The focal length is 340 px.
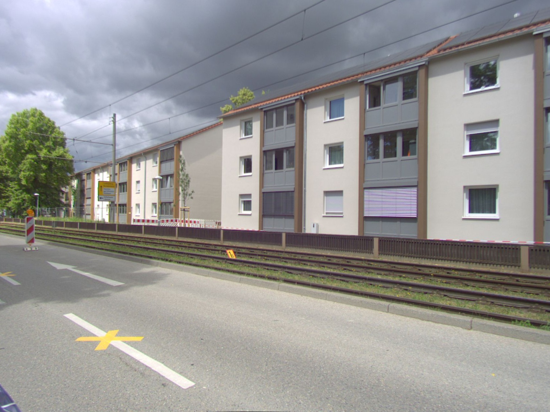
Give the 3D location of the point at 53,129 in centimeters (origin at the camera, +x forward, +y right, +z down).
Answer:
(5481, -3690, -1233)

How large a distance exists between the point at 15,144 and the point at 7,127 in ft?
13.4

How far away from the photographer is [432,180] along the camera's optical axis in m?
16.1

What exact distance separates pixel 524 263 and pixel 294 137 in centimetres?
1366

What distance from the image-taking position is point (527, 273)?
907cm

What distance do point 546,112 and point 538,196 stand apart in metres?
3.03

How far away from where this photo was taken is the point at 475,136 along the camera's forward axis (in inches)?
609

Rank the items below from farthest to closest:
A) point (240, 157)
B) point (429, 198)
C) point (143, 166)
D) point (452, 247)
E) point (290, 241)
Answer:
point (143, 166), point (240, 157), point (429, 198), point (290, 241), point (452, 247)

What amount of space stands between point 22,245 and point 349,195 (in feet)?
53.6

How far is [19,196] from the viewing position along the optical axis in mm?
51586

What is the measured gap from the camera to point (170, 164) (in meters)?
32.1

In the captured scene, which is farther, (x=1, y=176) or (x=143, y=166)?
(x=1, y=176)

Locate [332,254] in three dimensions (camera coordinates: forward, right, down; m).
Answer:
(12.92, 2.13, 1.75)

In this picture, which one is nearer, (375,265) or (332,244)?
(375,265)

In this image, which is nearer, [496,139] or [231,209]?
[496,139]

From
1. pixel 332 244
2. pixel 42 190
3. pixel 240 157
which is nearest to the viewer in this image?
pixel 332 244

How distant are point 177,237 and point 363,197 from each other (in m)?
10.5

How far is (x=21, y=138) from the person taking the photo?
1957 inches

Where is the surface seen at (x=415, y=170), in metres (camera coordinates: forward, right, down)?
(16.14, 6.42, -1.58)

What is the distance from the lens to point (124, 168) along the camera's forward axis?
135 ft

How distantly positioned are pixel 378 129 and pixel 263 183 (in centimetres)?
804

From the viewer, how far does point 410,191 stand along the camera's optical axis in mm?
16219

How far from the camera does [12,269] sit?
8.86m
